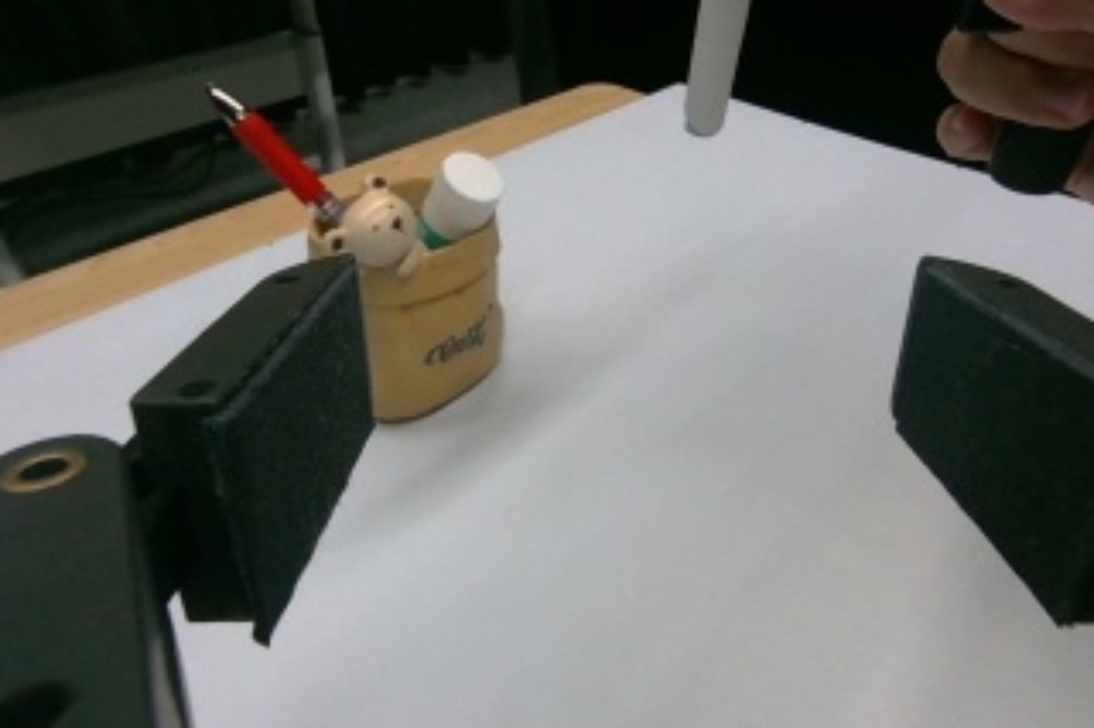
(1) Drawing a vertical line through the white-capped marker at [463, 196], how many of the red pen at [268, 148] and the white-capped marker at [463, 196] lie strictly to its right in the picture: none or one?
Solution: None
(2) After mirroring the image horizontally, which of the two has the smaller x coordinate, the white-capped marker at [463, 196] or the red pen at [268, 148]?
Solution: The white-capped marker
